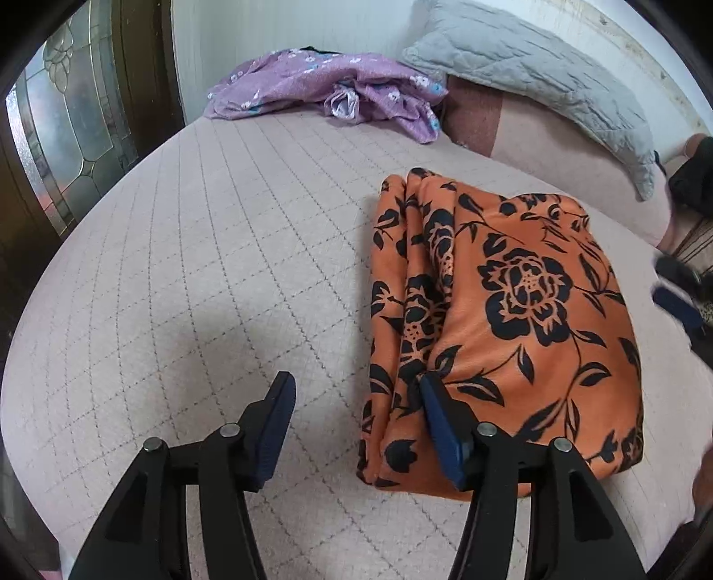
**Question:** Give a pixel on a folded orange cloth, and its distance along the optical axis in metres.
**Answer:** (513, 321), 0.13 meters

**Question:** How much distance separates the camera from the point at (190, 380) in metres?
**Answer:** 0.15 meters

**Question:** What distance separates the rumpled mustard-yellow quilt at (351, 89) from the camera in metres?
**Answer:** no rumpled mustard-yellow quilt visible

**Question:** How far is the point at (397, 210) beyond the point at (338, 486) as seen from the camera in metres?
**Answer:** 0.08 meters

